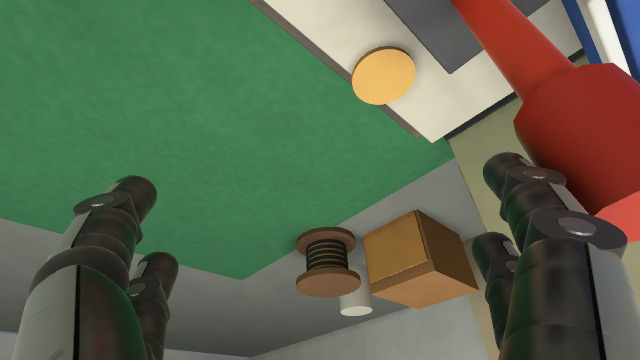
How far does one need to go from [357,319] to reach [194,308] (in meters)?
1.968

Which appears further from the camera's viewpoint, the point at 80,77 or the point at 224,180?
the point at 224,180

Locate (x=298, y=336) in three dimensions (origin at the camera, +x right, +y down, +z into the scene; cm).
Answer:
(-31.1, 226.6, 455.9)

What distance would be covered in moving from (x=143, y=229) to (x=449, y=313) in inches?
119.39

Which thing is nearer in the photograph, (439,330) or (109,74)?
(109,74)

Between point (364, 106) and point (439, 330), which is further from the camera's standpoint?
point (439, 330)

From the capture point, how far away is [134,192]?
114 millimetres

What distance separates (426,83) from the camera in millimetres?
313

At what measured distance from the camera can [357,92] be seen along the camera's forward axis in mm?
311

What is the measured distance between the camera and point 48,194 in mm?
1764

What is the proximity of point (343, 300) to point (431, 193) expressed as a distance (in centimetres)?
119.0

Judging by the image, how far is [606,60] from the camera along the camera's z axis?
18.9 cm

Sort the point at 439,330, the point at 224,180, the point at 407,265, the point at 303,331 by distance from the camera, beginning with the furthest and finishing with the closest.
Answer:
the point at 303,331, the point at 439,330, the point at 407,265, the point at 224,180

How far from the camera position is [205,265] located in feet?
8.419

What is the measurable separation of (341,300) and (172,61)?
2119mm

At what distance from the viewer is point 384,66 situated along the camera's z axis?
0.290m

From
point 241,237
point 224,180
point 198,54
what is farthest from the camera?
point 241,237

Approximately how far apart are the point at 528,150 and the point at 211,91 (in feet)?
4.349

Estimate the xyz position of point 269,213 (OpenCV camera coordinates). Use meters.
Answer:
(-0.323, 0.214, 2.011)

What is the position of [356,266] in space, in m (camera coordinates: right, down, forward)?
(0.310, 0.735, 2.673)

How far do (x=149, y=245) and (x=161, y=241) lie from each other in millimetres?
117

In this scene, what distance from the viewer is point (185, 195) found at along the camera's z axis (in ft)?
5.991

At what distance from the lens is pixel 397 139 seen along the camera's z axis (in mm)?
1548
